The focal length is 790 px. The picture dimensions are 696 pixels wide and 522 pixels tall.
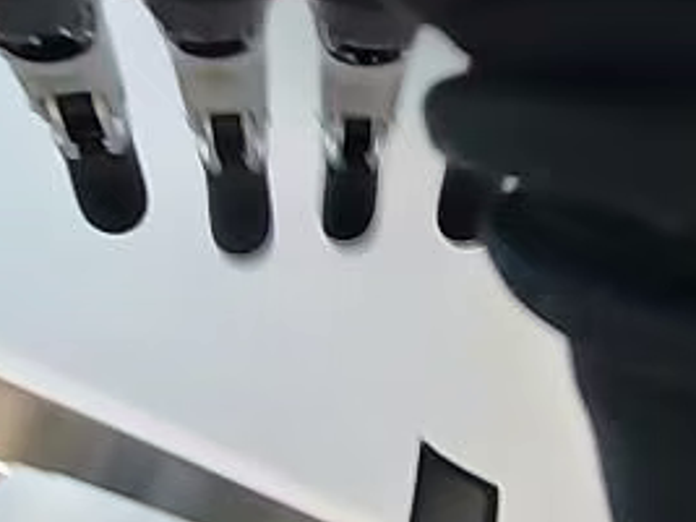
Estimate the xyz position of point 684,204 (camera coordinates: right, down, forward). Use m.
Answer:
(0.028, -0.005, 0.064)

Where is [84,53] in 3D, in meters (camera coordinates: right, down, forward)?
(-0.045, -0.036, 0.139)

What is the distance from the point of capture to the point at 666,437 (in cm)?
8.5

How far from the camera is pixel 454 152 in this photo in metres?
0.082

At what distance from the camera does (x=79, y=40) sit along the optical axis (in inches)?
5.25

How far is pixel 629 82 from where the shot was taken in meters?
0.060

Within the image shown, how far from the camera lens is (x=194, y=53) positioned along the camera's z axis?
150mm

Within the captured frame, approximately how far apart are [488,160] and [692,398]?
33mm

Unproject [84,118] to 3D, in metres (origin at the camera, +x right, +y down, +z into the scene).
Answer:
(-0.051, -0.028, 0.159)

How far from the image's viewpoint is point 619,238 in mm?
79

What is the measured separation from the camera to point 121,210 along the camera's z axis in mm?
190

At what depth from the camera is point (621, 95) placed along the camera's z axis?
6.0 centimetres

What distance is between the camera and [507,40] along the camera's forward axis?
6.7 centimetres
